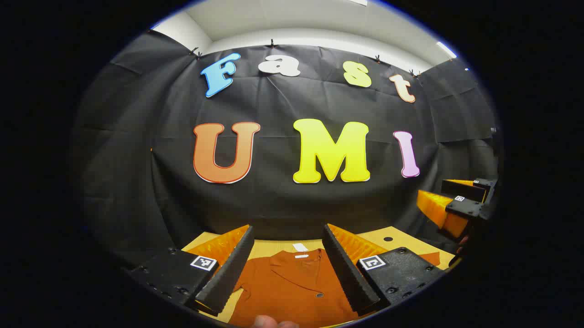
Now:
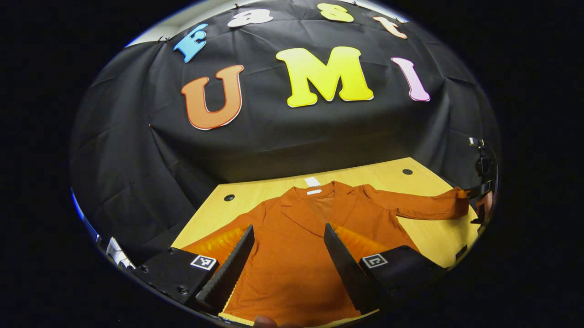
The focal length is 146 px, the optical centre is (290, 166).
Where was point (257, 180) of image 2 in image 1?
hidden
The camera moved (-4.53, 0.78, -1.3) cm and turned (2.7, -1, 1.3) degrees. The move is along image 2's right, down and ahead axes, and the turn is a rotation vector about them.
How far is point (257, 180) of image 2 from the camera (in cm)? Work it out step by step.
Match in image 1: hidden, so can't triangulate
Depth by eye ≈ 69.0 cm
